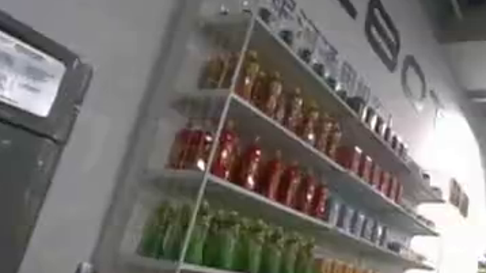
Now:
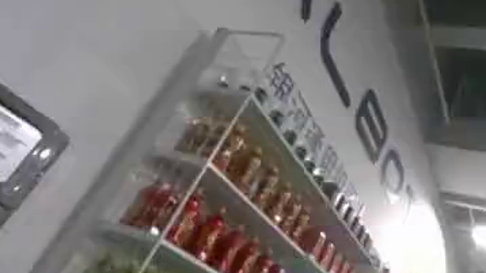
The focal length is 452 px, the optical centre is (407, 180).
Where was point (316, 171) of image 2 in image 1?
[339, 87]
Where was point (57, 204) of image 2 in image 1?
[104, 160]
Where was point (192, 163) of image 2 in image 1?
[215, 98]
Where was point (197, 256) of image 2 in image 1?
[244, 186]
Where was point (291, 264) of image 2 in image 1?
[333, 181]
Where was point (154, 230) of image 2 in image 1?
[199, 166]
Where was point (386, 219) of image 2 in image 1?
[416, 127]
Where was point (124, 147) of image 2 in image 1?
[148, 95]
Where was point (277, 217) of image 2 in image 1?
[310, 138]
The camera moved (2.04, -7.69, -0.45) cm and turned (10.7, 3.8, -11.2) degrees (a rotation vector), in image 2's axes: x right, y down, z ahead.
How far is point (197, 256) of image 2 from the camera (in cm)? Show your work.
Same point in image 1: (244, 186)
Lens distortion: small
Without the rotation = (244, 186) rotated by (-10.7, -3.8, 11.2) degrees = (200, 236)
Disparity in y = 236 - 256 = -20 px
Pixels from centre = 236 - 180 = 56 px
Depth = (focal length * move down - pixels from centre * move ahead) / disparity = (452 * (-7.69) - 56 * (-0.45)) / (-20) = (-3475.88 - (-25.2)) / (-20) = -3450.68 / (-20) = 172.5 cm
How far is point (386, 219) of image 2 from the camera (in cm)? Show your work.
Same point in image 1: (416, 127)
Lens distortion: small
Without the rotation = (416, 127) rotated by (-10.7, -3.8, 11.2) degrees = (388, 211)
Disparity in y = 211 - 219 = -8 px, too small to triangulate
Depth ~ 425.3 cm
